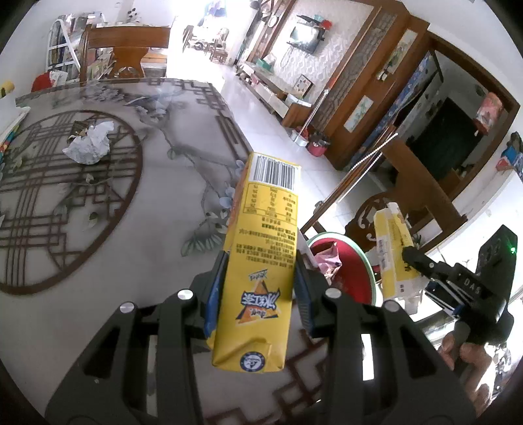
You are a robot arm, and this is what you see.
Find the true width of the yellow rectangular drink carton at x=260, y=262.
about 30 millimeters
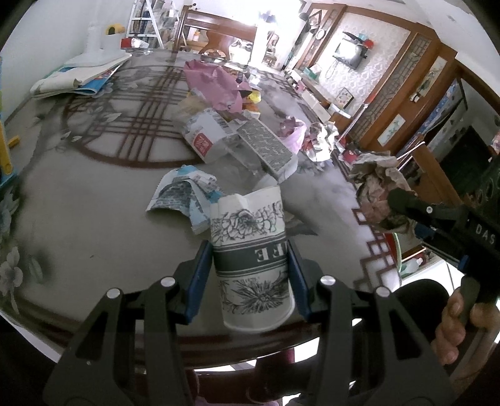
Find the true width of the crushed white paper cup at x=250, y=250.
about 43 millimeters
